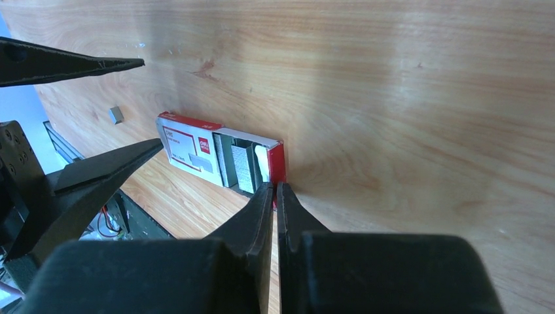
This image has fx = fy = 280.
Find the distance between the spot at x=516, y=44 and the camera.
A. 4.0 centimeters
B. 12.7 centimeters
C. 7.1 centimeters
C.
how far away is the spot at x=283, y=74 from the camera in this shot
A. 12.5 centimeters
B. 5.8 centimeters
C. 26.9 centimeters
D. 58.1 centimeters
A.
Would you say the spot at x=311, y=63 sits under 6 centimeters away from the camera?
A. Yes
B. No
B.
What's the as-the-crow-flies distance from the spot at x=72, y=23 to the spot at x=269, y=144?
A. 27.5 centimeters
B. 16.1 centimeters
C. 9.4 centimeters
A.
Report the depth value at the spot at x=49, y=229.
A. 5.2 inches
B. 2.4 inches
A.
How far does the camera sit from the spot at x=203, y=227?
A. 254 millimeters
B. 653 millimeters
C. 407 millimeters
A.
